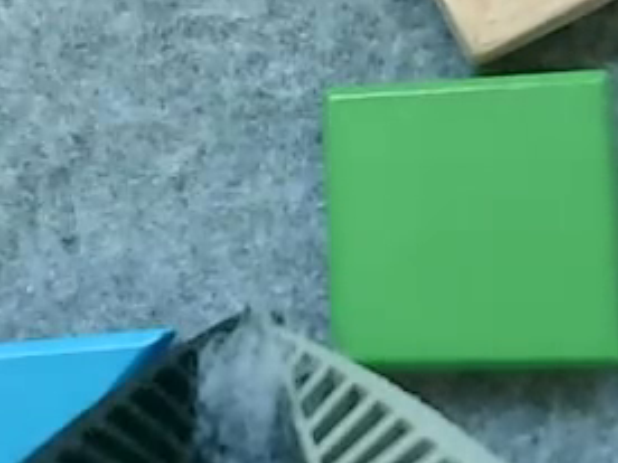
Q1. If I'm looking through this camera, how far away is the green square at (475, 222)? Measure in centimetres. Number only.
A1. 12.0

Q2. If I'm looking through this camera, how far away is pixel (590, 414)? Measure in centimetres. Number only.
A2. 12.7

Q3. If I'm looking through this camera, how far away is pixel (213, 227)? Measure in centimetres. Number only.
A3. 13.5

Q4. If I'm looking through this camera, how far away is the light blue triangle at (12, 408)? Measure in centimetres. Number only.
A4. 13.0

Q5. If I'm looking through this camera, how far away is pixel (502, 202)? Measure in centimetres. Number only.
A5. 12.0

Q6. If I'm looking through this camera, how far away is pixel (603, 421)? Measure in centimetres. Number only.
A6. 12.6

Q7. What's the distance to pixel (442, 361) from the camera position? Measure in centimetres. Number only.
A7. 12.1

